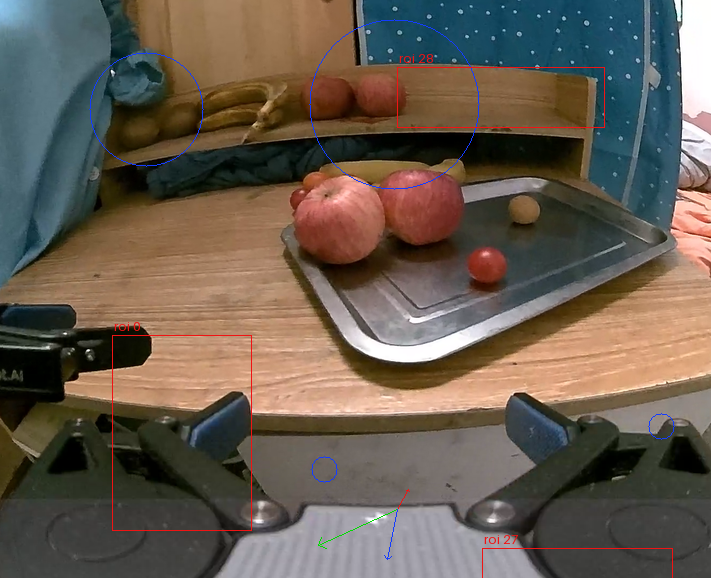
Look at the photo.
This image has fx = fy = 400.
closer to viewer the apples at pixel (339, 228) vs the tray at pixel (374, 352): tray
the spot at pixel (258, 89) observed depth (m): 0.475
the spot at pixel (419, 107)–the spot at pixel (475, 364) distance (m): 0.417
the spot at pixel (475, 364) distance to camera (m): 0.192
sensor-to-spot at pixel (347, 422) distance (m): 0.174
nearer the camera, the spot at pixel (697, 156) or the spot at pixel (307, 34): spot at pixel (307, 34)
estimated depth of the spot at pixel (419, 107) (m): 0.496
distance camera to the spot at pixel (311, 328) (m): 0.229
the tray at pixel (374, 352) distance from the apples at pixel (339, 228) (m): 0.100
